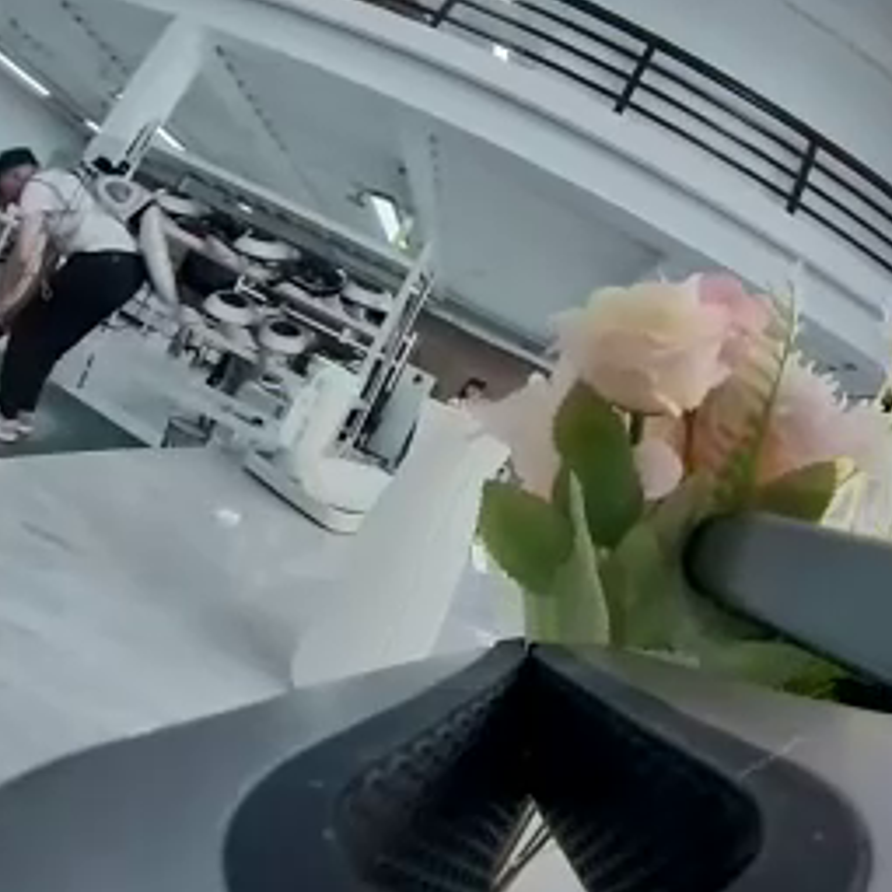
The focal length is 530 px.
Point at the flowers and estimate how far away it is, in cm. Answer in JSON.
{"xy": [659, 386], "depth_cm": 13.2}
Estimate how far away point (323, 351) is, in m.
2.974
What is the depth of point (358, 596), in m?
0.353
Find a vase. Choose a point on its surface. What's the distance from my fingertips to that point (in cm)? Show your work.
Where the fingertips would meet: pixel (559, 636), depth ≈ 11.0 cm
Vase: pixel (397, 561), depth ≈ 35.2 cm
Forward = object depth − fingertip depth = 35.2 − 11.0 = 24.2 cm
Right of the fingertips ≈ -9.5 cm
Down from the fingertips ≈ 6.4 cm
Straight-line distance = √(forward² + right² + down²) = √(24.2² + (-9.5)² + 6.4²) = 26.8 cm
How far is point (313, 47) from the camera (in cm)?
275.1
